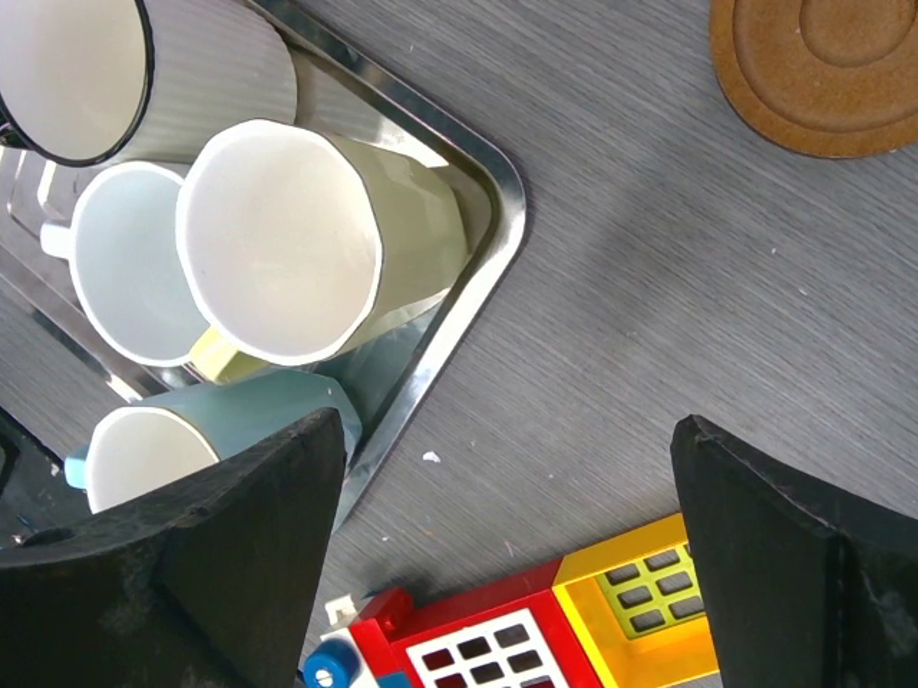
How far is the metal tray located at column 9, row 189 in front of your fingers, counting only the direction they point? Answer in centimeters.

25.7 centimeters

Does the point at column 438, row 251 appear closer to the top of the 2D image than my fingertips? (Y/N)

Y

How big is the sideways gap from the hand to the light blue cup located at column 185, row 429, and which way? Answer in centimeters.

left: 13.1 centimeters

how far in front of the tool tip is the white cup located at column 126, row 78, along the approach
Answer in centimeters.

15.8 centimeters

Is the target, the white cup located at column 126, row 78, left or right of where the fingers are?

left

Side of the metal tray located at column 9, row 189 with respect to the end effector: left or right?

left

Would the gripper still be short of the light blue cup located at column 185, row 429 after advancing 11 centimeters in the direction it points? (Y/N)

N

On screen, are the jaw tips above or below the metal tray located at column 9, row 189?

below

